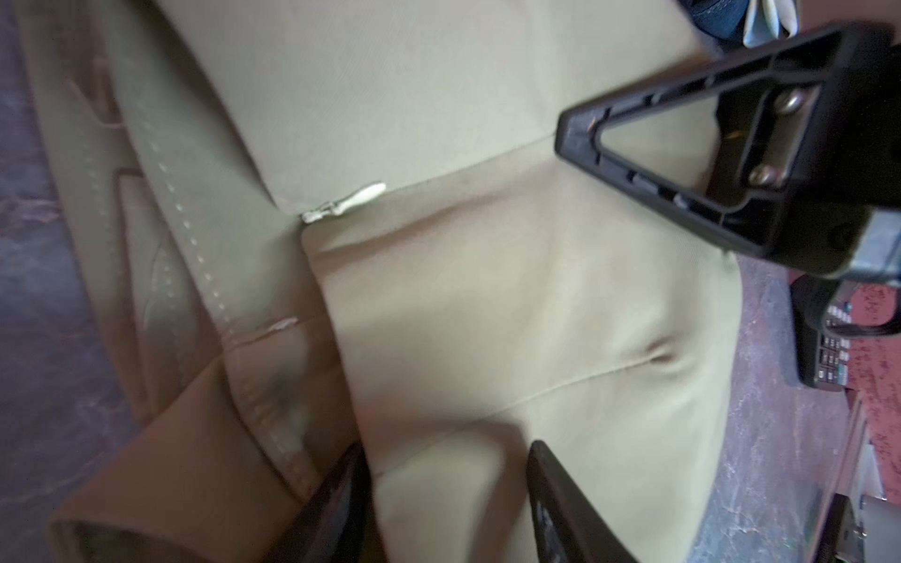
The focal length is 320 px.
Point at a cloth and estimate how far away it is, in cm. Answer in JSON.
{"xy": [502, 309], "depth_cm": 9.7}
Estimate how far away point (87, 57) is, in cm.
6.8
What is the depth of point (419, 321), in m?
0.09
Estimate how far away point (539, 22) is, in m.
0.09
